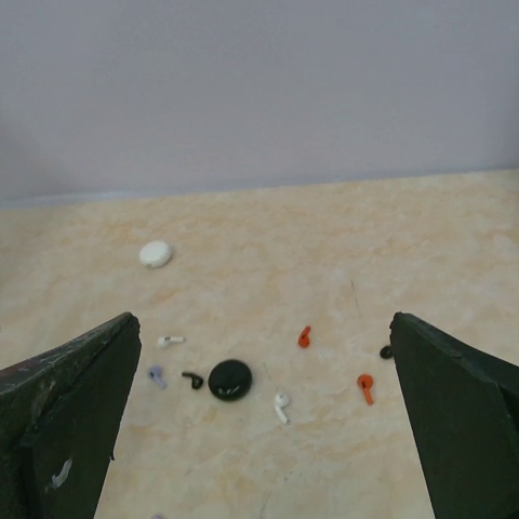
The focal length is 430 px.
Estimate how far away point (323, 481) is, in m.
0.384
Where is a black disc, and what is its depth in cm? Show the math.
Pixel: (229, 381)
Opposite edges: (208, 380), (251, 380)
Span in the image = 251 − 208 = 43 px
True span ≈ 4.8 cm
Depth = focal length × true span / span in the image = 430 × 4.8 / 43 = 48.0 cm
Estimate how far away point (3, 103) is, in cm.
71.5
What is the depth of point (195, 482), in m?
0.402
